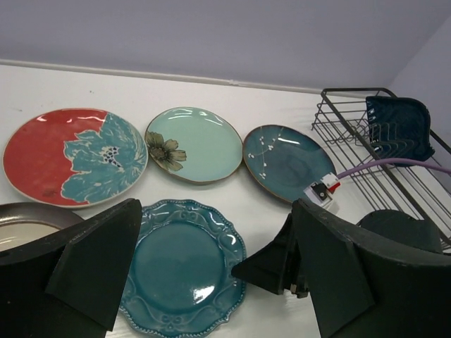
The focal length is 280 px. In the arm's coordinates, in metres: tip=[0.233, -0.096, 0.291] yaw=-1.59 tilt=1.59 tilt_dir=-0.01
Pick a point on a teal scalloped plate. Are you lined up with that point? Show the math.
Teal scalloped plate: at (182, 291)
Going straight down, the gripper lands at: (168, 317)
Error right in the image ~ 0.015 m
Error up in the image ~ 0.036 m
Image right, in the arm's axes = (cos(yaw), sin(yaw)) = (cos(-1.59), sin(-1.59)) = (-0.019, -1.000)
Image up, in the arm's axes = (-sin(yaw), cos(yaw)) = (1.000, -0.019)
Move = error right * image right + error up * image up = 0.015 * (-0.019, -1.000) + 0.036 * (1.000, -0.019) = (0.036, -0.016) m
New position = tip + move = (0.233, -0.096) + (0.036, -0.016) = (0.269, -0.112) m
Length of the move = sqrt(0.036**2 + (-0.016)**2) = 0.039 m
Lined up (within 0.02 m)? 0.039 >= 0.02, so no
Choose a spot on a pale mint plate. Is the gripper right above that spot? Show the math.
Pale mint plate: at (193, 144)
Going straight down, the gripper lands at: (168, 317)
Error right in the image ~ 0.008 m
Error up in the image ~ 0.319 m
Image right, in the arm's axes = (cos(yaw), sin(yaw)) = (cos(-1.59), sin(-1.59)) = (-0.019, -1.000)
Image up, in the arm's axes = (-sin(yaw), cos(yaw)) = (1.000, -0.019)
Move = error right * image right + error up * image up = 0.008 * (-0.019, -1.000) + 0.319 * (1.000, -0.019) = (0.319, -0.014) m
New position = tip + move = (0.233, -0.096) + (0.319, -0.014) = (0.552, -0.110) m
Length of the move = sqrt(0.319**2 + (-0.014)**2) = 0.319 m
Lined up (within 0.02 m)? 0.319 >= 0.02, so no
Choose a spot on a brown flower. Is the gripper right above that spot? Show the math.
Brown flower: at (162, 151)
Going straight down, the gripper lands at: (168, 317)
Error right in the image ~ -0.049 m
Error up in the image ~ 0.283 m
Image right, in the arm's axes = (cos(yaw), sin(yaw)) = (cos(-1.59), sin(-1.59)) = (-0.019, -1.000)
Image up, in the arm's axes = (-sin(yaw), cos(yaw)) = (1.000, -0.019)
Move = error right * image right + error up * image up = -0.049 * (-0.019, -1.000) + 0.283 * (1.000, -0.019) = (0.284, 0.044) m
New position = tip + move = (0.233, -0.096) + (0.284, 0.044) = (0.517, -0.052) m
Length of the move = sqrt(0.284**2 + 0.044**2) = 0.287 m
Lined up (within 0.02 m)? 0.287 >= 0.02, so no
